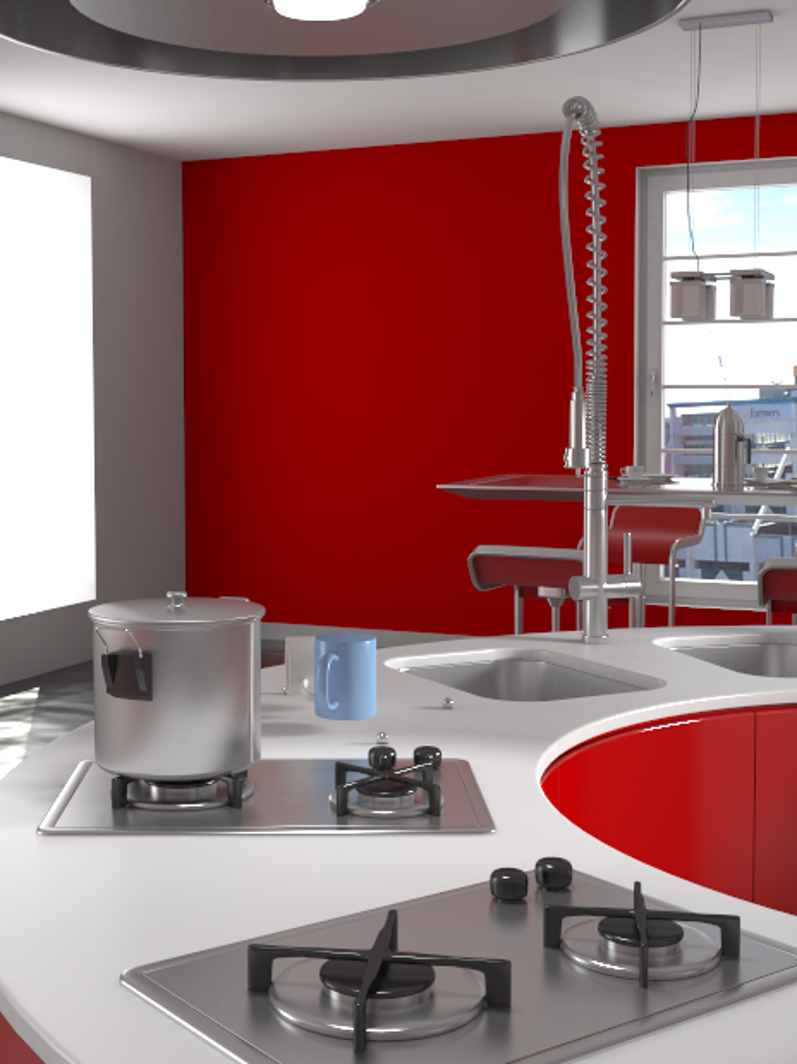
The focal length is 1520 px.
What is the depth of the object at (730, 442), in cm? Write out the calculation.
Edges: (731, 404), (729, 492)
Physical size ~ 30.5 cm
Size in pixels = sqrt((731 - 729)**2 + (492 - 404)**2) = 88 px
Depth = focal length * physical size / size in pixels = 1520 * 30.5 / 88 = 526.8 cm
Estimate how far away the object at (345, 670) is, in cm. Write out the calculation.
Edges: (345, 631), (345, 720)
Physical size ~ 11.3 cm
Size in pixels = 720 - 631 = 89 px
Depth = focal length * physical size / size in pixels = 1520 * 11.3 / 89 = 193.0 cm
